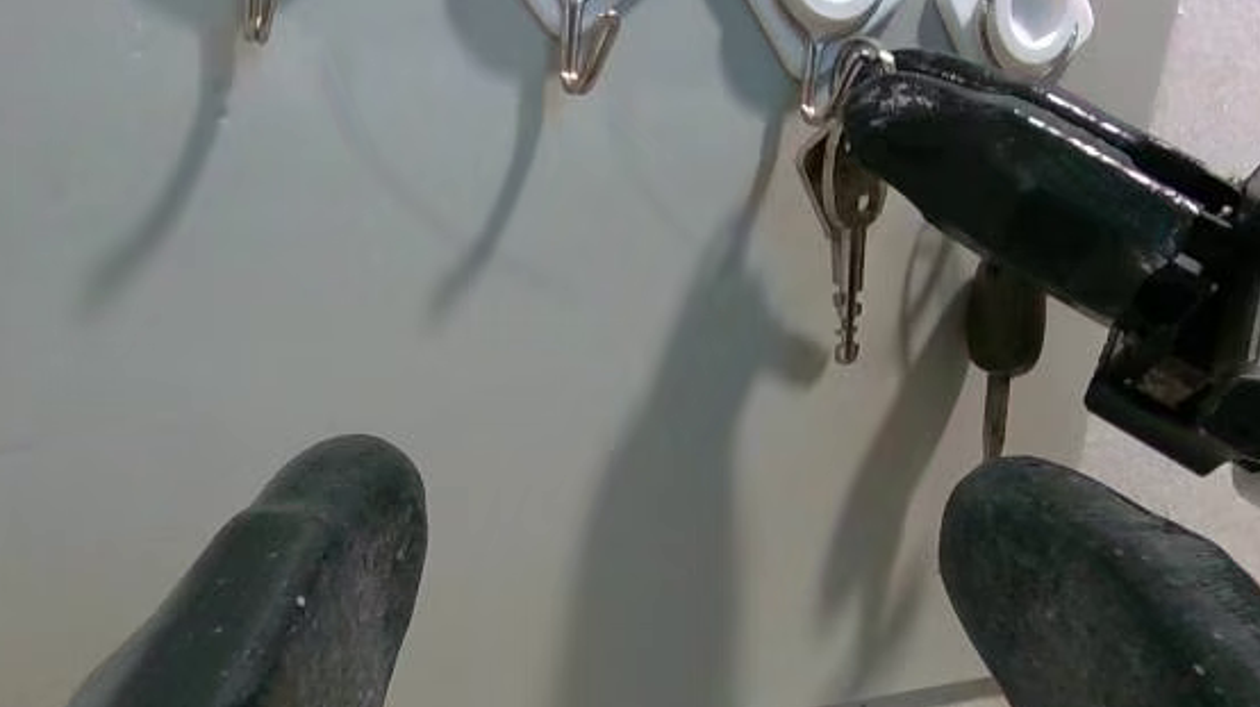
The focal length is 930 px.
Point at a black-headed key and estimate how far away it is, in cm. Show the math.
Pixel: (1006, 323)
Edges: (970, 358), (1038, 358)
Size in pixels = 1038 - 970 = 68 px
Real size ≈ 1.7 cm
Depth = focal length * real size / size in pixels = 930 * 1.7 / 68 = 23.2 cm
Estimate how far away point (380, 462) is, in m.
0.094
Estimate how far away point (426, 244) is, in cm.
19.4
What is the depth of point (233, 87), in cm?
17.2
